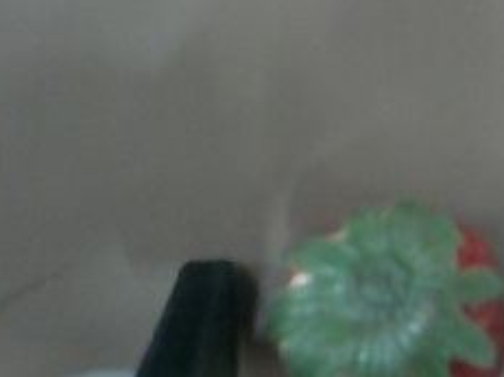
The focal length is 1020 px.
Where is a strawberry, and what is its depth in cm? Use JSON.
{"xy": [387, 323], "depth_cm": 12.6}
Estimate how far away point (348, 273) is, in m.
0.130
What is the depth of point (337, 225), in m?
0.147
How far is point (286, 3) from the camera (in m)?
0.133
